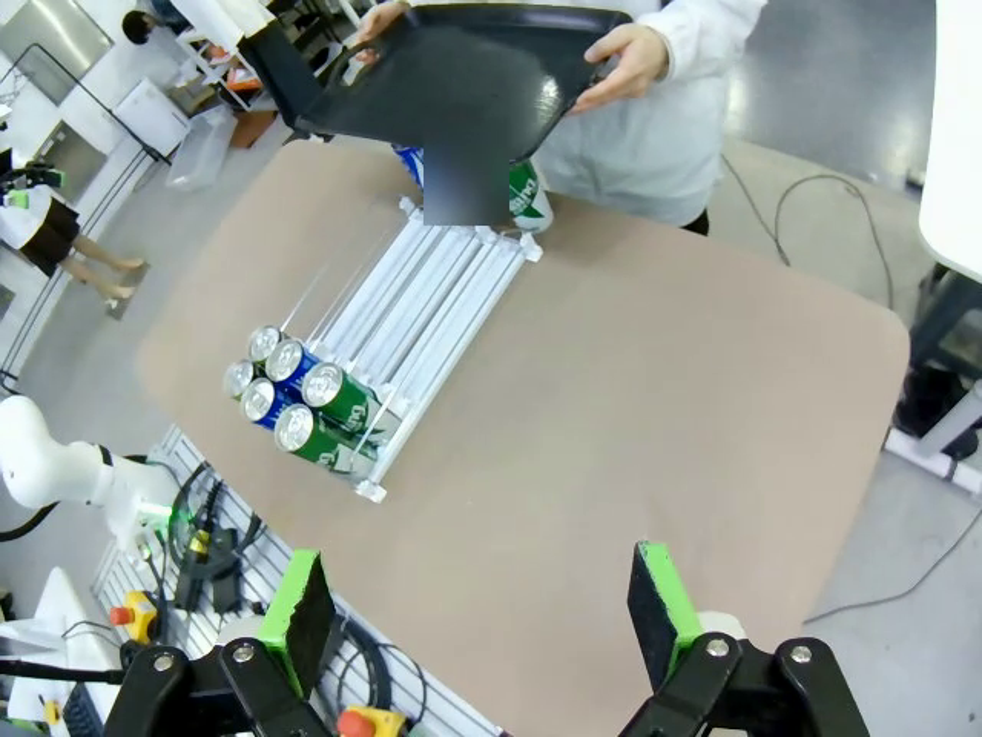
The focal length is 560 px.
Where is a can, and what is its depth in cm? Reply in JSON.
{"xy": [301, 433], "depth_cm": 55.5}
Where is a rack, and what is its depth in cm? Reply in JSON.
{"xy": [404, 323], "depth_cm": 75.7}
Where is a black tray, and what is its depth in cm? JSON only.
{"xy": [527, 72], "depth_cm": 51.7}
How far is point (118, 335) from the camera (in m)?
2.65
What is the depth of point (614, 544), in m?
0.55
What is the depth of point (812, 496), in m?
0.46
